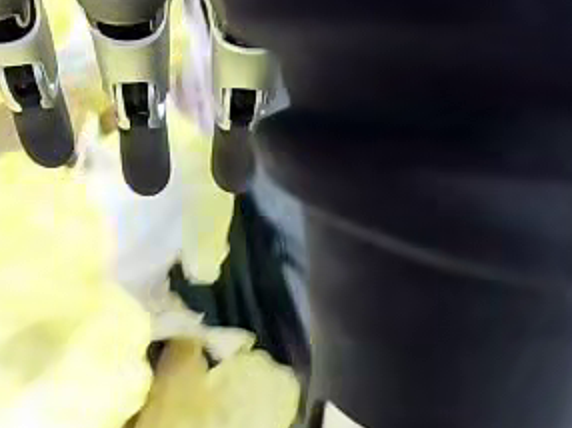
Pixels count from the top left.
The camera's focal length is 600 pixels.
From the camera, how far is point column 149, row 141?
6.9 in or so.
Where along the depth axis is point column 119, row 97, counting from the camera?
The depth is 6.3 in.
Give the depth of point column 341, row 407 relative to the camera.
The camera is 2.6 in from point column 341, row 407.
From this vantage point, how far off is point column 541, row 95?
Roughly 1.9 in.
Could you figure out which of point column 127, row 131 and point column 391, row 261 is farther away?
Looks like point column 127, row 131.
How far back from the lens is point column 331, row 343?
Looks like 2.6 in.
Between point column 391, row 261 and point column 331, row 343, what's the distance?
They're about 0.5 in apart.
